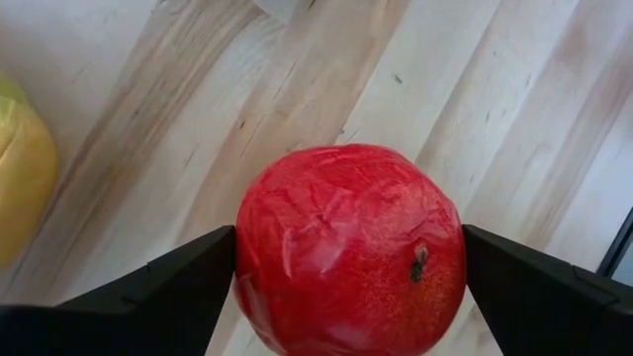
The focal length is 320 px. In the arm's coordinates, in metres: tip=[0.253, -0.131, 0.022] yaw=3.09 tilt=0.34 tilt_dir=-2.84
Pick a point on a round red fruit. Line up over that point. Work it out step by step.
Round red fruit: pixel (345, 246)
Going straight down, the gripper lands at: (348, 236)
Offset right in the image ≈ -0.012 m
Offset up in the image ≈ 0.009 m, ignoring height (the point only appears below the landing spot because of the viewpoint)
Image right, in the arm's axes = (cos(yaw), sin(yaw)) = (cos(3.09), sin(3.09)) = (-0.999, 0.052)
Image up, in the arm's axes = (-sin(yaw), cos(yaw)) = (-0.052, -0.999)
Move = offset right × image right + offset up × image up = -0.012 × (-0.999, 0.052) + 0.009 × (-0.052, -0.999) = (0.012, -0.010) m
Goal = tip + move = (0.253, -0.131) + (0.012, -0.010) = (0.265, -0.141) m
Length of the move = √(0.012² + (-0.010)²) = 0.016 m
Lined up to begin with (within 0.02 m)? 0.016 < 0.02, so yes
